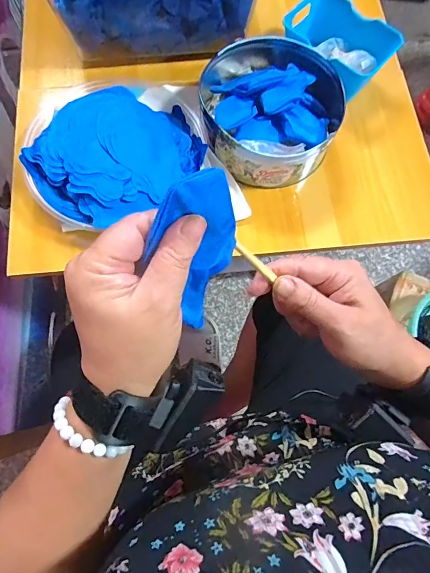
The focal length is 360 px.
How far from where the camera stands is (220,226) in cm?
22.4

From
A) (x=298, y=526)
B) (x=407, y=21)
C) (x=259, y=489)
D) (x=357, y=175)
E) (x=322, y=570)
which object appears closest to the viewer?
(x=322, y=570)

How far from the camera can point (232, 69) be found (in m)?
0.553

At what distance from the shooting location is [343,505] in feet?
0.711

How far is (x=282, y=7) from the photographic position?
1.990ft

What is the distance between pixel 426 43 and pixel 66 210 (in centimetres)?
130.8

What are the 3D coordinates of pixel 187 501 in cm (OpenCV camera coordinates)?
(-1.8, 13.7, 23.1)

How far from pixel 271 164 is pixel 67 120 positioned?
265 mm

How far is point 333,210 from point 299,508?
0.392 metres

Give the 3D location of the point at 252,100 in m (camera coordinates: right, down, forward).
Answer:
(0.052, -0.254, 0.496)

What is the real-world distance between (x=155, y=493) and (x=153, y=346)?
7.19 inches

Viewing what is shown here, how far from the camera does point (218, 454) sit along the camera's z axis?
316mm

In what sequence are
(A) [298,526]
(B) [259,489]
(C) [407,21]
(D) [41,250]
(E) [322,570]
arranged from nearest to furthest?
(E) [322,570] < (A) [298,526] < (B) [259,489] < (D) [41,250] < (C) [407,21]

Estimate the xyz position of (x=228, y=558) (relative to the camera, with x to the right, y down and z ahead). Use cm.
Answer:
(0.7, 14.0, 18.8)

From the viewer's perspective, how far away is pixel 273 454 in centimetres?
31.9

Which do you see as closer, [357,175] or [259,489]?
[259,489]

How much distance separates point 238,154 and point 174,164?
8.8cm

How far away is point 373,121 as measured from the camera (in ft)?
1.816

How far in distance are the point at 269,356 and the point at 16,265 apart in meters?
0.372

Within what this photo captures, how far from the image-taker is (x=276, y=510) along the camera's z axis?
8.65 inches

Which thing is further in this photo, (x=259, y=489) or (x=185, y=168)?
(x=185, y=168)

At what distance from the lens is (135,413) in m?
0.216

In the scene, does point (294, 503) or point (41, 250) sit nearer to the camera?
point (294, 503)
